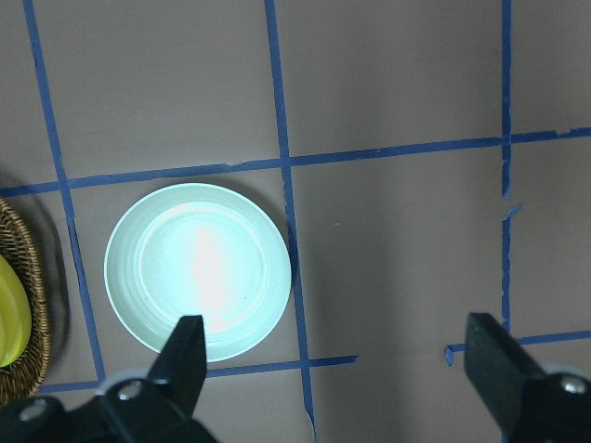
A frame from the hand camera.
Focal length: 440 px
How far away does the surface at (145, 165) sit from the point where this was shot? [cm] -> approximately 46.2cm
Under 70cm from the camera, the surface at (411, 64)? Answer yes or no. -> yes
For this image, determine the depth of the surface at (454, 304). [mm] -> approximately 497mm
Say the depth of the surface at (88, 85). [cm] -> approximately 44.6cm
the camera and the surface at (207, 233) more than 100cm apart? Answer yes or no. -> no
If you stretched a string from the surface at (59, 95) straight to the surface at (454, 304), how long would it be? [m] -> approximately 0.483m
